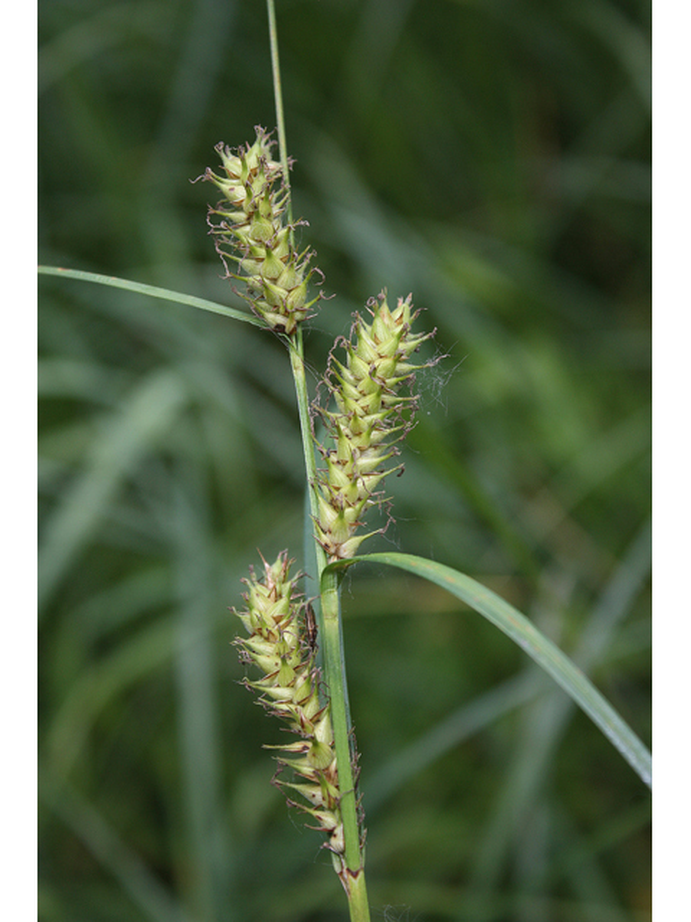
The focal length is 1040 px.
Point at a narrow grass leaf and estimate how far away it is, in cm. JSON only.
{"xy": [530, 646], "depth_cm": 10.1}
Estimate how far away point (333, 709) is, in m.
0.11
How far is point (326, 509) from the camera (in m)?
0.11
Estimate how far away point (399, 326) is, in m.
0.11
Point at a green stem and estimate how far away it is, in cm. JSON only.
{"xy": [333, 669], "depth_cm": 10.8}
